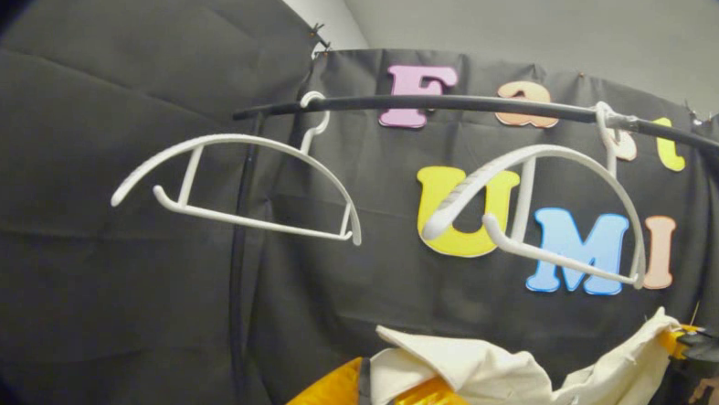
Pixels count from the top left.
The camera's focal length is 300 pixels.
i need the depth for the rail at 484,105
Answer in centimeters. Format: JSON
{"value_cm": 27.7}

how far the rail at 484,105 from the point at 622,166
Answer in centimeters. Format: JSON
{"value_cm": 101.0}

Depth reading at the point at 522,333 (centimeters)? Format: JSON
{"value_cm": 73.6}

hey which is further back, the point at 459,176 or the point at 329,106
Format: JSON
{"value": "point at 459,176"}

